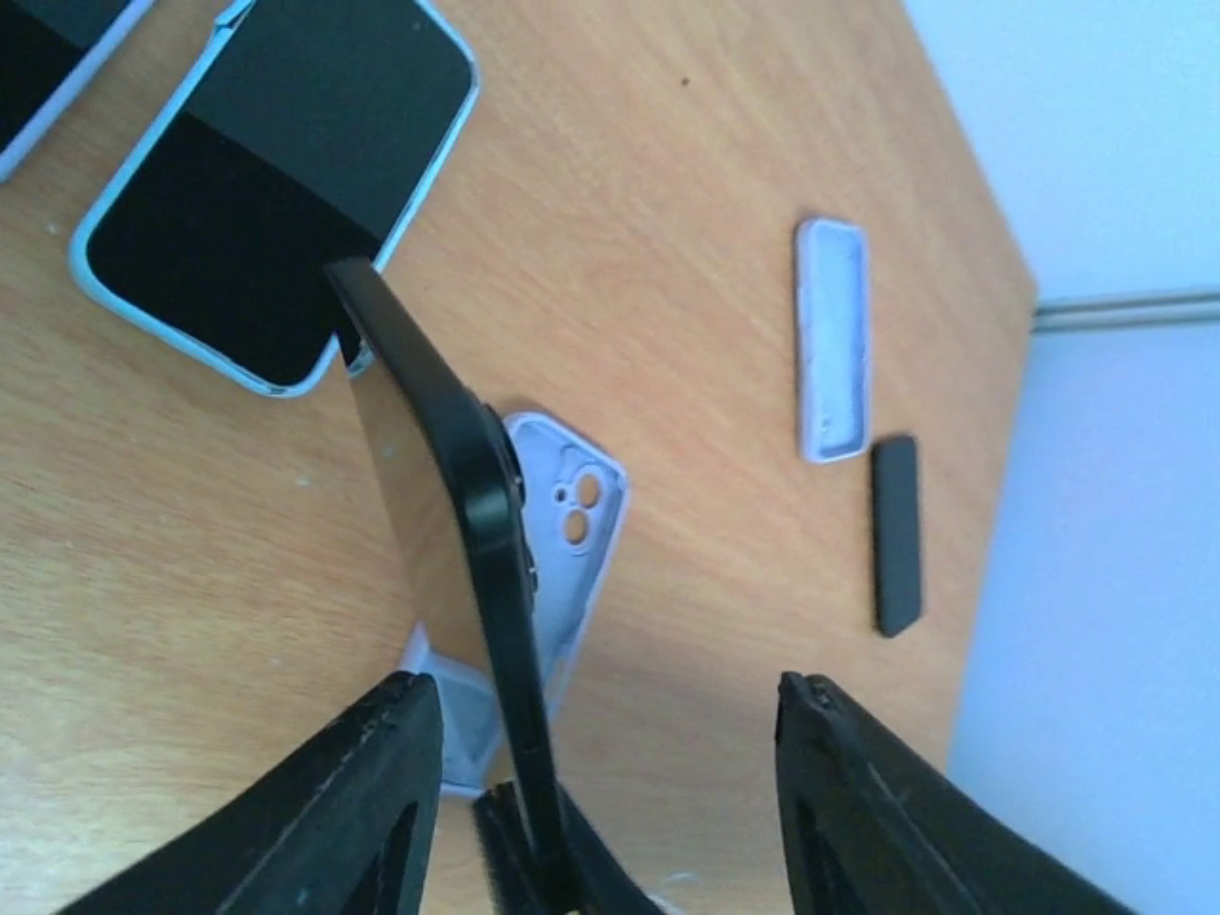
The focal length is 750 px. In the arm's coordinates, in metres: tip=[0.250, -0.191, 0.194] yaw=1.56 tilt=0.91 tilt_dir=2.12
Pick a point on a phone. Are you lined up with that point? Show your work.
Phone: pixel (294, 153)
Going straight down, the gripper lands at: (158, 552)
Gap right in the picture: about 0.036 m
Gap up in the picture: about 0.124 m
Picture right, in the arm's axes = (cos(yaw), sin(yaw)) = (cos(1.56), sin(1.56)) = (0.011, 1.000)
Picture up, in the arm's axes = (-sin(yaw), cos(yaw)) = (-1.000, 0.011)
Move = gap right * picture right + gap up * picture up = 0.036 * (0.011, 1.000) + 0.124 * (-1.000, 0.011) = (-0.124, 0.037) m
Target = tip + move = (0.250, -0.191) + (-0.124, 0.037) = (0.126, -0.154) m
Distance to move = sqrt((-0.124)^2 + 0.037^2) = 0.129 m
Lined up (within 0.02 m)? 0.129 >= 0.02, so no
